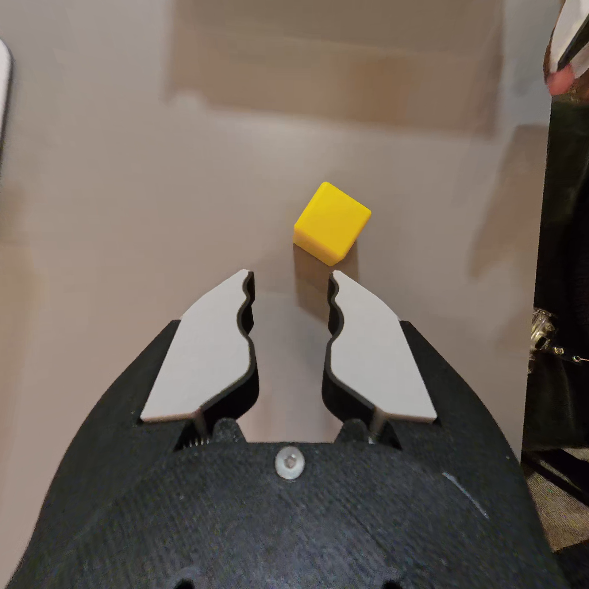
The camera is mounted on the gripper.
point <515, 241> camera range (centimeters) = 21.8
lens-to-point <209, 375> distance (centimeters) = 7.2
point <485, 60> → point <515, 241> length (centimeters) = 16.3
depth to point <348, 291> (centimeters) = 11.0
